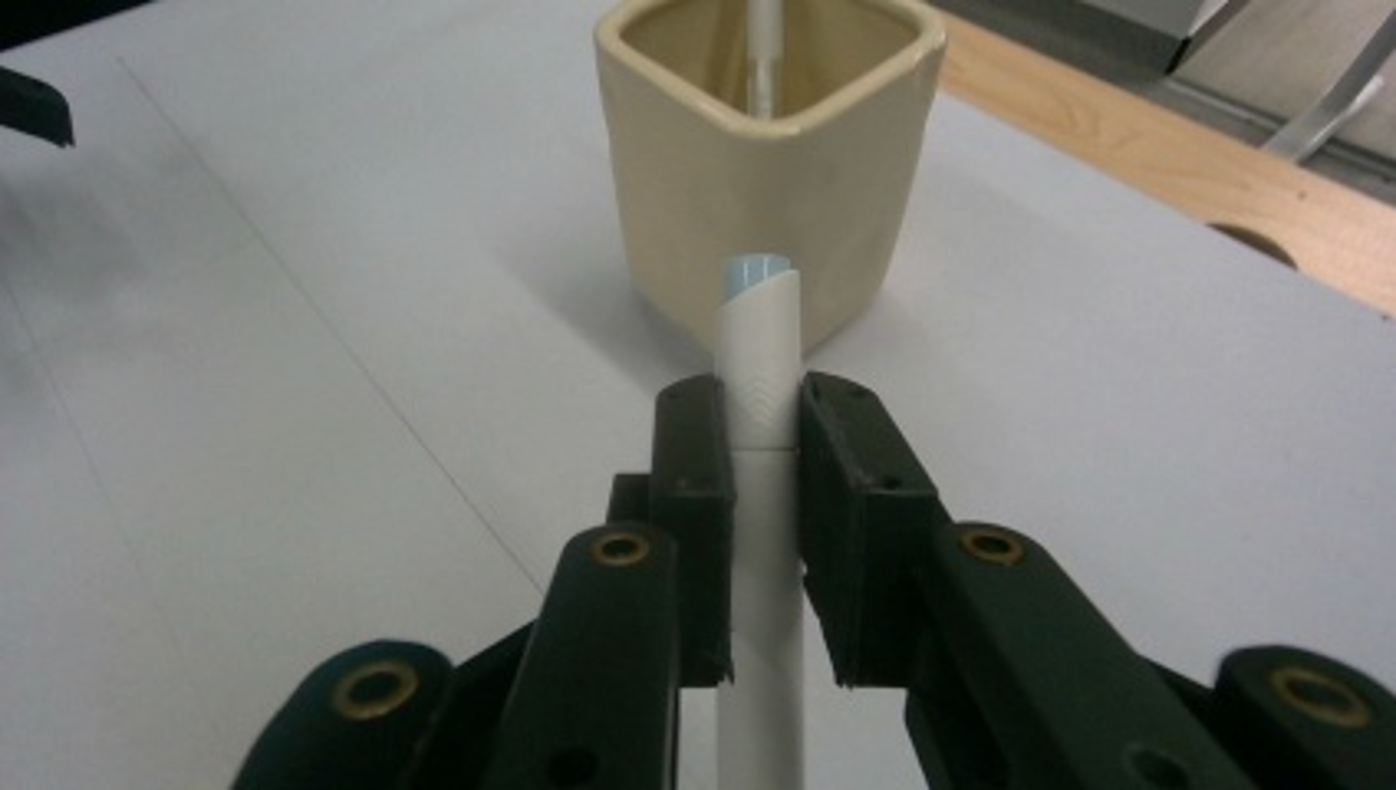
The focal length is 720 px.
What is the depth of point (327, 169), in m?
0.340
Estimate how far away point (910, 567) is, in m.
0.073
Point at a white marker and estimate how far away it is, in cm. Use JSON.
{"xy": [758, 518], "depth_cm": 9.7}
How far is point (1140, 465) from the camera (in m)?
0.235
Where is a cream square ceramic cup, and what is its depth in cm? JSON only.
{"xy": [788, 185], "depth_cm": 18.4}
